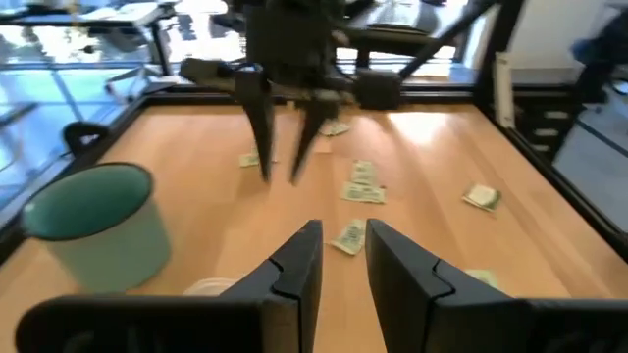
Give the range difference of the point at (558, 120) relative to the point at (179, 149). [cm] Digits only. Answer: 14.7
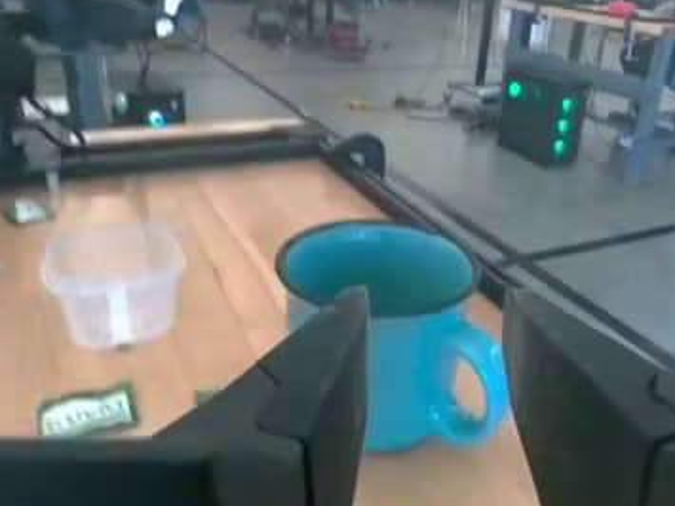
Give the range difference of the point at (539, 236) relative to the point at (594, 404). [cm] Digits only. Answer: 258.2
